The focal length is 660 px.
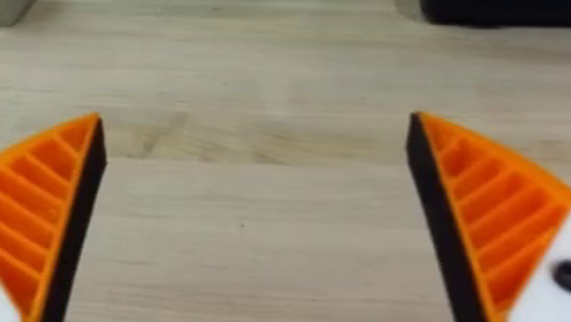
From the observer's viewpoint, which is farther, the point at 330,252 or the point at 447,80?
the point at 447,80

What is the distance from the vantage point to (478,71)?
477 millimetres

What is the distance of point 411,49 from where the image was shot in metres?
0.49

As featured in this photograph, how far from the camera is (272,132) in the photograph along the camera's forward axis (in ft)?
1.39

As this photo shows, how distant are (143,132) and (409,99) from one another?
0.590 ft

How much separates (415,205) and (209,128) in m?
0.14

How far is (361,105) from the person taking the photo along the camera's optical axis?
0.45 m

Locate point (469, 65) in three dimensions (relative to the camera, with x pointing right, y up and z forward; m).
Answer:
(0.132, 0.070, 0.481)

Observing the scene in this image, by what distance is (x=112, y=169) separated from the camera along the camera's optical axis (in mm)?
395

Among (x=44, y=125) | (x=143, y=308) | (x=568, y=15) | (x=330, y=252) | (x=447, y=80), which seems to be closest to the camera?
(x=143, y=308)

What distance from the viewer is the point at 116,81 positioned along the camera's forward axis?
0.46 m

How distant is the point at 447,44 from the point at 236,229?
9.35 inches

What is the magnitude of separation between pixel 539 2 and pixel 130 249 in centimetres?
35.4

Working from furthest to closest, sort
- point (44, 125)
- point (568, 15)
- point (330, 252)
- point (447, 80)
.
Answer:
1. point (568, 15)
2. point (447, 80)
3. point (44, 125)
4. point (330, 252)

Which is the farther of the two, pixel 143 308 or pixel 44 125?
pixel 44 125

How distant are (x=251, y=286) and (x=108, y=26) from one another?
10.49 inches

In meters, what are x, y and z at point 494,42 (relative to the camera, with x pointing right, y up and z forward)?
(0.159, 0.091, 0.505)

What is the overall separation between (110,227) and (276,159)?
10.7cm

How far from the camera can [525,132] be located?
0.43 m

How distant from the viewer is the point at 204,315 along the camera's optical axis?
0.33 m

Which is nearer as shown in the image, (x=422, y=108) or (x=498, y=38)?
(x=422, y=108)

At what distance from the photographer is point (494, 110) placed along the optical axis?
44.6cm

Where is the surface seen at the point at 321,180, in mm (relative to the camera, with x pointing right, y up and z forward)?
(21, -11, 394)
